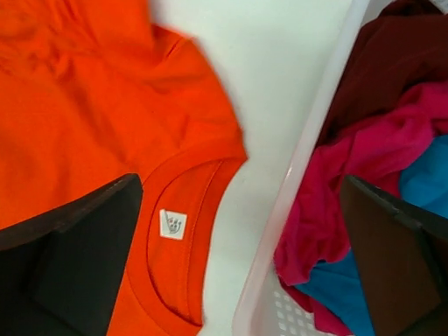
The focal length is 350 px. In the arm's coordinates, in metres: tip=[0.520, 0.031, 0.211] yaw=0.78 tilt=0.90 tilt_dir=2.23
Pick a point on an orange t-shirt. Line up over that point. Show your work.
Orange t-shirt: at (83, 94)
Going straight down, the gripper lands at: (213, 160)
Error right in the picture ~ -0.130 m
Error up in the picture ~ 0.067 m
Picture right, in the arm's axes = (cos(yaw), sin(yaw)) = (cos(0.78), sin(0.78)) = (0.711, 0.703)
Picture up, in the arm's axes = (-sin(yaw), cos(yaw)) = (-0.703, 0.711)
Move = error right * picture right + error up * picture up = -0.130 * (0.711, 0.703) + 0.067 * (-0.703, 0.711) = (-0.140, -0.044) m
New position = tip + move = (0.520, 0.031) + (-0.140, -0.044) = (0.380, -0.013) m
Distance to move = sqrt((-0.140)**2 + (-0.044)**2) = 0.147 m
Lined up before the move (within 0.02 m)? 0.147 >= 0.02, so no
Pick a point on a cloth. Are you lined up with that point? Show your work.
Cloth: at (416, 43)
Going straight down, the gripper lands at: (213, 160)
Error right in the picture ~ 0.146 m
Error up in the picture ~ 0.091 m
Picture right, in the arm's axes = (cos(yaw), sin(yaw)) = (cos(0.78), sin(0.78)) = (0.711, 0.703)
Picture up, in the arm's axes = (-sin(yaw), cos(yaw)) = (-0.703, 0.711)
Move = error right * picture right + error up * picture up = 0.146 * (0.711, 0.703) + 0.091 * (-0.703, 0.711) = (0.040, 0.167) m
New position = tip + move = (0.520, 0.031) + (0.040, 0.167) = (0.560, 0.198) m
Distance to move = sqrt(0.040**2 + 0.167**2) = 0.172 m
Lined up (within 0.02 m)? 0.172 >= 0.02, so no
